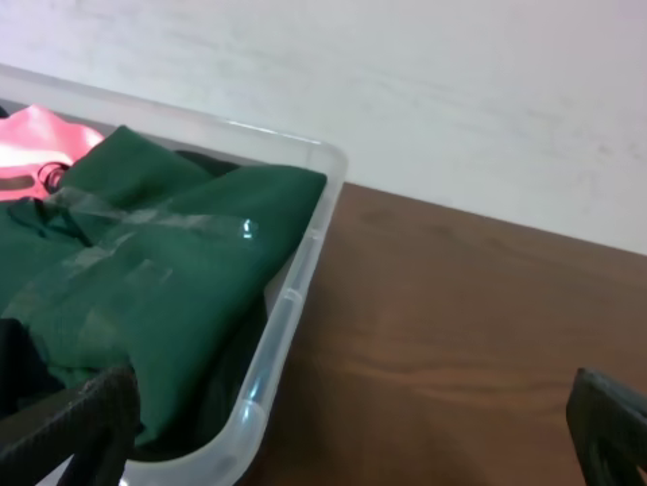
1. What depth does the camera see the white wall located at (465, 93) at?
About 53.3 cm.
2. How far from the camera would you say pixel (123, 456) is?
About 9.2 cm.
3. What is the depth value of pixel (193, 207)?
About 22.4 cm.
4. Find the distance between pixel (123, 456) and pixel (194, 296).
About 8.1 cm.
